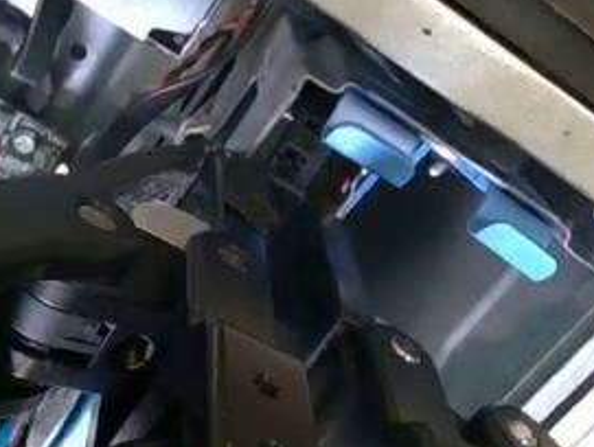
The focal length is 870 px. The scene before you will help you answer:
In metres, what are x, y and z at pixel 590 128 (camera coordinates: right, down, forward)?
(0.045, -0.014, 0.137)

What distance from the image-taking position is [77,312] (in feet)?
0.33

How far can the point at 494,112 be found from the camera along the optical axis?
13.5 cm

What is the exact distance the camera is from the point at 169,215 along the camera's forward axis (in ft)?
0.41

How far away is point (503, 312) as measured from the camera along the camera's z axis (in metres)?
0.19

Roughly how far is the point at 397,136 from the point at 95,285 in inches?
2.61

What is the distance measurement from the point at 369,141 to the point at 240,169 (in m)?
0.02

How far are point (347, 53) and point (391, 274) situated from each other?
0.315 feet

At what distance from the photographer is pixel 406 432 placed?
0.325ft

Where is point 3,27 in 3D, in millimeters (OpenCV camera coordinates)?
(-90, -60, 262)

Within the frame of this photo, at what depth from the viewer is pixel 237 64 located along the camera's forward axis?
0.639ft

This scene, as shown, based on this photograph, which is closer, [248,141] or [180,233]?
[180,233]

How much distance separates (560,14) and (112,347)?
0.08 m

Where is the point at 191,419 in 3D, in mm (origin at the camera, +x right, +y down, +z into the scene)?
(-11, 20, 86)

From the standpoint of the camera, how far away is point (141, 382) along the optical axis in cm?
10.8

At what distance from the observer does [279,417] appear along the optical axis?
0.09 meters

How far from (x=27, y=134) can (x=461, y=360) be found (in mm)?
164

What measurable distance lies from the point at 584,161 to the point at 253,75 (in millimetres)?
73

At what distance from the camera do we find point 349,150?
5.81 inches
